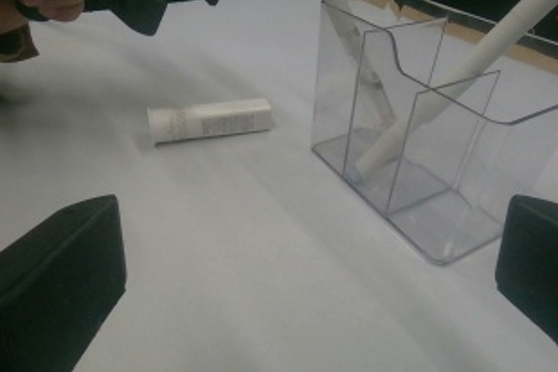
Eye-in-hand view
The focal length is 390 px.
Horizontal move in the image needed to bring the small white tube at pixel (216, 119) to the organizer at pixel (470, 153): right.
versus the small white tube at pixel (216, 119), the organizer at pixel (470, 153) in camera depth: closer
